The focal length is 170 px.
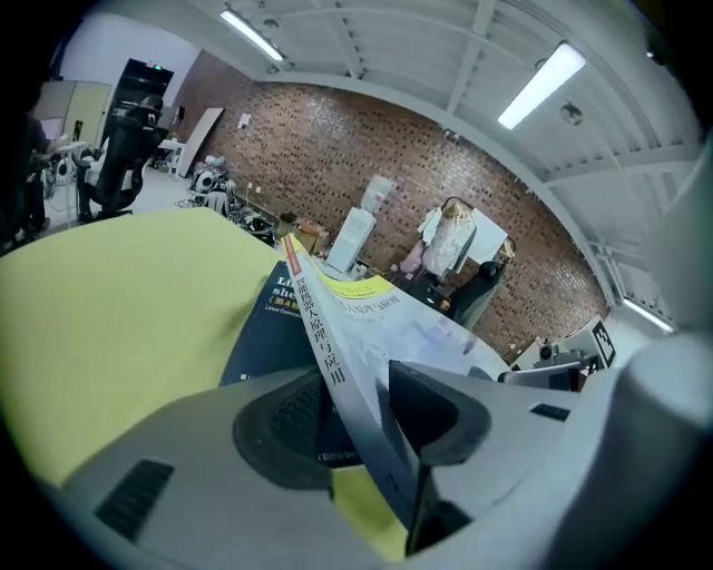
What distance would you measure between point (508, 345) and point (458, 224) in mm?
2540

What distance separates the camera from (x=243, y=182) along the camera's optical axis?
2435 mm

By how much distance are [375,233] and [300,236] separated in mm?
1026

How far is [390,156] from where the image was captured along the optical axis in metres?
1.94

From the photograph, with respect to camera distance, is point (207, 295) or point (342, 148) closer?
point (207, 295)

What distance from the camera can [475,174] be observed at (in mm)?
1757

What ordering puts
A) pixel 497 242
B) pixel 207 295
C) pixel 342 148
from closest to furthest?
pixel 207 295
pixel 497 242
pixel 342 148

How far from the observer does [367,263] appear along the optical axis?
2.45m

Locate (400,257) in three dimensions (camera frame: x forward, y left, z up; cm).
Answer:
(234.1, -58.4, 39.0)

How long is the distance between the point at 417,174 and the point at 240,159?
3.14m

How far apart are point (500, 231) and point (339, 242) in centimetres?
195.2

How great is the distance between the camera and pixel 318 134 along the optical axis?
2007 millimetres

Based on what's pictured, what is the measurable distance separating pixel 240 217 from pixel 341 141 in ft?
5.84

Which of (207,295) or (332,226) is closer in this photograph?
(207,295)

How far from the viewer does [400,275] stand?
2.09m

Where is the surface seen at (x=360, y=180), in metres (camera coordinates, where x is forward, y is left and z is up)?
(2.129, -0.013, 1.455)

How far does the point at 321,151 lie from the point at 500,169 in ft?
8.47

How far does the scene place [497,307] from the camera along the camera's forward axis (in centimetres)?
224.6

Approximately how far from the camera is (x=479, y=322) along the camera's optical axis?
93.82 inches

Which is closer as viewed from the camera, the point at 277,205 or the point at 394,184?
the point at 394,184

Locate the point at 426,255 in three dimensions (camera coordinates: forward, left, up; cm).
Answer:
(190.4, -79.0, 35.1)

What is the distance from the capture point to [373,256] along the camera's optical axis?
2409mm

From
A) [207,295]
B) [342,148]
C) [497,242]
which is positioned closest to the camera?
[207,295]
